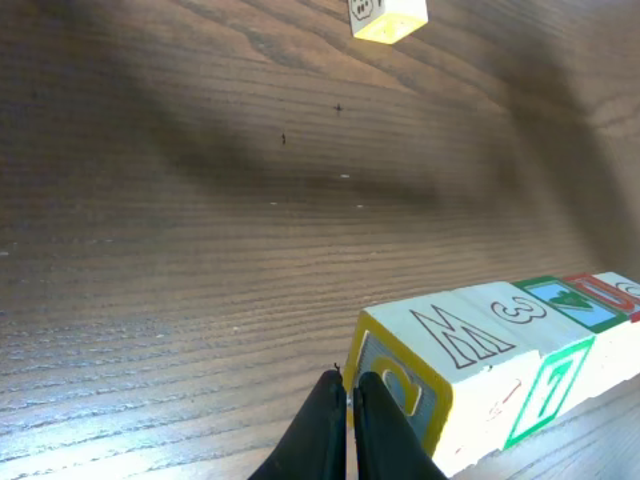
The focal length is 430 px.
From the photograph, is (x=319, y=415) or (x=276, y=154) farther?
(x=276, y=154)

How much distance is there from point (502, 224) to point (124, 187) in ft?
0.798

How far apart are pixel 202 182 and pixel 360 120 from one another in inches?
3.75

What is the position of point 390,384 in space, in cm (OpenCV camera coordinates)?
(1.6, 3.2, 9.6)

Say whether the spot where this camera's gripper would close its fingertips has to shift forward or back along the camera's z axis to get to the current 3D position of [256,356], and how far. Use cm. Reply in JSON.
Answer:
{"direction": "forward", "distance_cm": 10.0}

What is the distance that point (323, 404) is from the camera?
0.252 ft

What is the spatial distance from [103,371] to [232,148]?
10.2 centimetres

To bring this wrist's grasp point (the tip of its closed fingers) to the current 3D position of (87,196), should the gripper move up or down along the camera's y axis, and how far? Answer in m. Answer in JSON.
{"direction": "up", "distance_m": 0.050}

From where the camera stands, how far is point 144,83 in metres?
0.175

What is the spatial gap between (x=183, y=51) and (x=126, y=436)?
0.153 m

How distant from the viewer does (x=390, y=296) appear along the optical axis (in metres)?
0.239

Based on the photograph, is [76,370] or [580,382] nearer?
[580,382]

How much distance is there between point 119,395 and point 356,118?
16.9 cm

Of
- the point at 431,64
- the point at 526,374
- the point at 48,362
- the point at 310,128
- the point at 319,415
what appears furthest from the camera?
the point at 431,64

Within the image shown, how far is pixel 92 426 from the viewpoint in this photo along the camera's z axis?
0.159 metres

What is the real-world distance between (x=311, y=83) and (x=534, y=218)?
0.211 meters

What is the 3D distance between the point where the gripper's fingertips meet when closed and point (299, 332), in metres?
0.114

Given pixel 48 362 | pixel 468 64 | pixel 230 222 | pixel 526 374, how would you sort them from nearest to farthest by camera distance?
1. pixel 526 374
2. pixel 48 362
3. pixel 230 222
4. pixel 468 64

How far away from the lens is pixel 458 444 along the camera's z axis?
0.302ft

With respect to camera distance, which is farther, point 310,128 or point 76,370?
point 310,128

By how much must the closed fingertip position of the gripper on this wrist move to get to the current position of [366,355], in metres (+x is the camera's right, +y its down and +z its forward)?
(0.005, -0.007, 0.007)

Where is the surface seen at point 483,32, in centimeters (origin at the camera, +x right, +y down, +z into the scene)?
(11.7, -14.9, 30.1)

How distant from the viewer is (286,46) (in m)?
0.211

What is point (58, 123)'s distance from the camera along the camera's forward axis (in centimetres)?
15.9

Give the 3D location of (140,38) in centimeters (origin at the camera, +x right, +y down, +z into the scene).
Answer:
(-7.0, -8.0, 17.5)

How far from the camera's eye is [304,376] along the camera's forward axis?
0.681ft

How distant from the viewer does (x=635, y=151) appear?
17.52 inches
